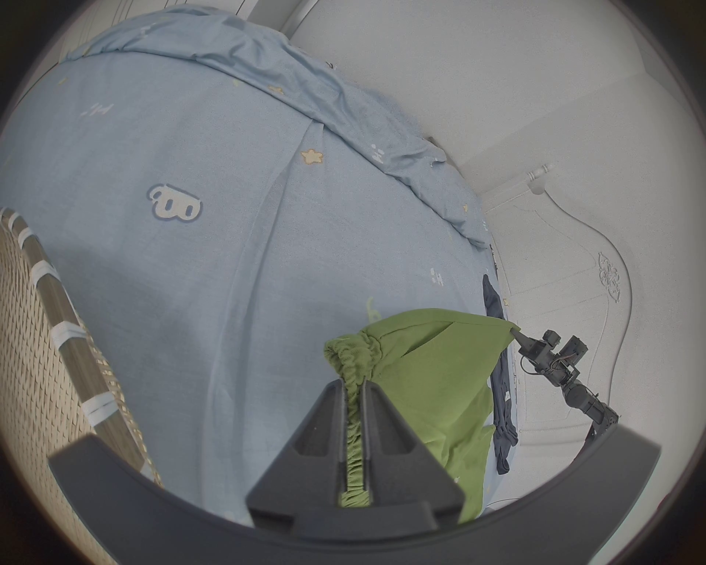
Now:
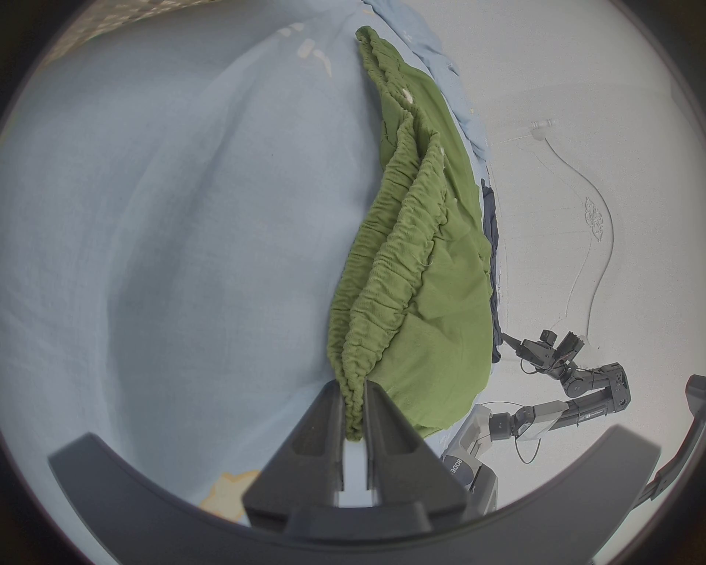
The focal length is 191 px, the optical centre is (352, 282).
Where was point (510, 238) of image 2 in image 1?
[522, 318]
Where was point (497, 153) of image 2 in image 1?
[497, 219]
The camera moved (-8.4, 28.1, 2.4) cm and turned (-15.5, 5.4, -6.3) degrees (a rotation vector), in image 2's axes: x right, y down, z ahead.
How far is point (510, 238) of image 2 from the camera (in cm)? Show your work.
In image 1: (522, 318)
Lens distortion: too large to triangulate
Depth ≈ 80.6 cm
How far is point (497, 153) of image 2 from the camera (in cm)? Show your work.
In image 1: (497, 219)
Lens distortion: too large to triangulate
Depth ≈ 87.1 cm
